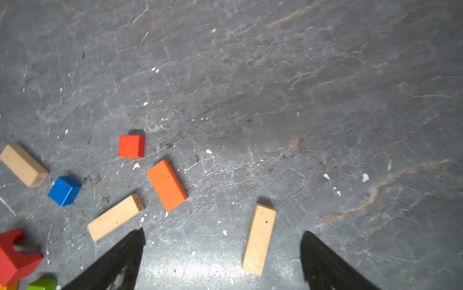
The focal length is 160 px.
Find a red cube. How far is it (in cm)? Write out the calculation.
Position in the image: (131, 143)
Opposite edges: (131, 135), (131, 157)
Size in pixels = 157 - 135 = 22 px
Physical size ≈ 3.0 cm
Depth = focal length * physical size / size in pixels = 160 * 3.0 / 22 = 21.8 cm
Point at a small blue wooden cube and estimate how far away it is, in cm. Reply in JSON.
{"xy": [65, 189], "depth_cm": 23.4}
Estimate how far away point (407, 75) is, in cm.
21.8
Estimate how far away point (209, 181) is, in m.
0.229
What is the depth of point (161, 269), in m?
0.222
